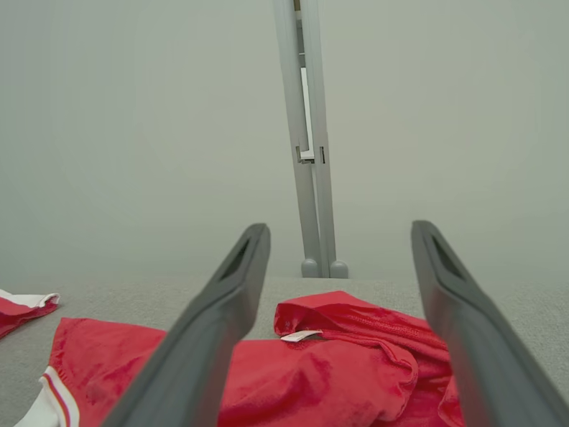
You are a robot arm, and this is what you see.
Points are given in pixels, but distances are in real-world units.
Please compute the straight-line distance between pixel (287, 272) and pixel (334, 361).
about 61 centimetres

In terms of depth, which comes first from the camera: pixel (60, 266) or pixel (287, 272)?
pixel (287, 272)

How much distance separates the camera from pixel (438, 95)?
about 62 centimetres

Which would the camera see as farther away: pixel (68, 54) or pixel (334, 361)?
pixel (68, 54)

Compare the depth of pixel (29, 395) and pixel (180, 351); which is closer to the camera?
pixel (180, 351)

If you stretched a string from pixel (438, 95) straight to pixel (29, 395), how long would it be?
about 70 centimetres

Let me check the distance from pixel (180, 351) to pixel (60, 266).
about 115 centimetres

